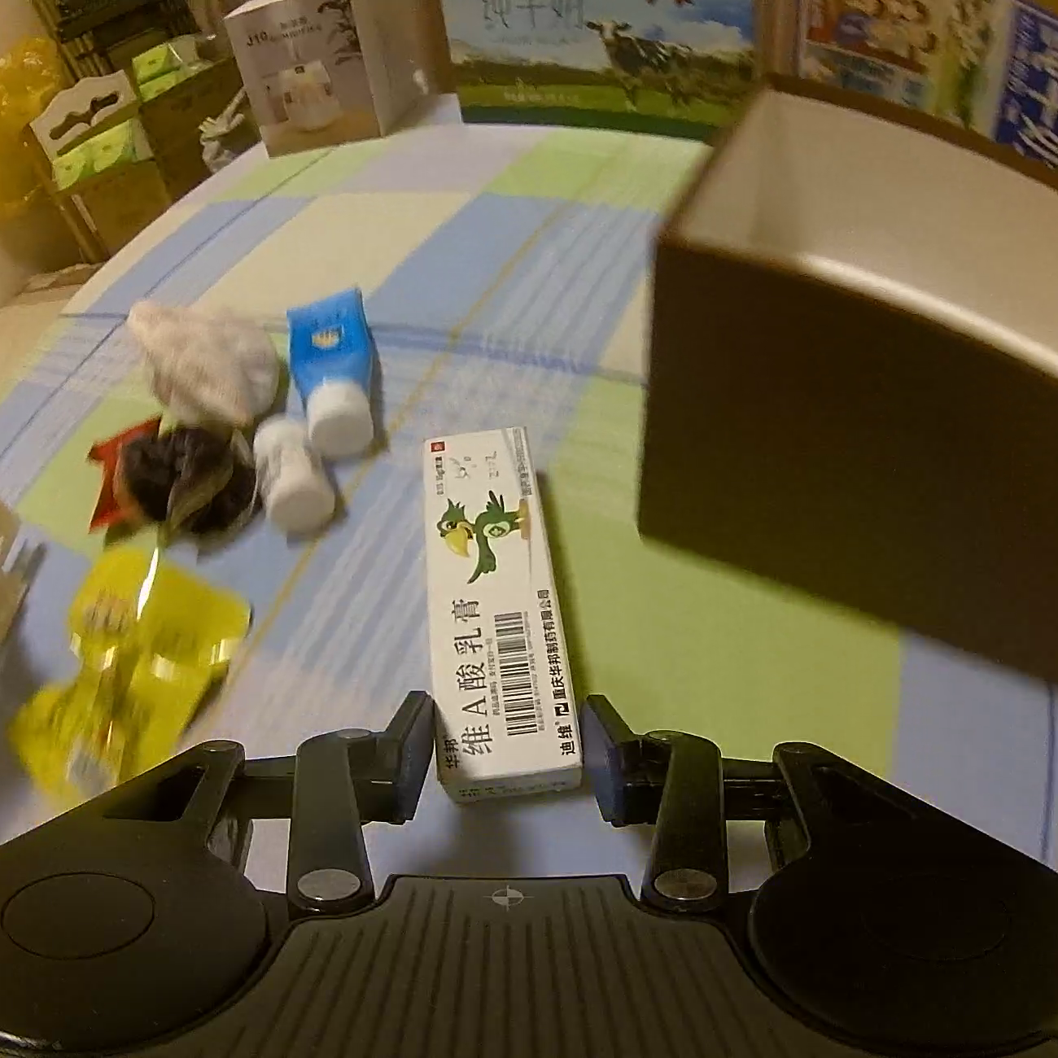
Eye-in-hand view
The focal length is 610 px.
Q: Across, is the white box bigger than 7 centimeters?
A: no
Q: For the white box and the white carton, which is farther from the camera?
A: the white carton
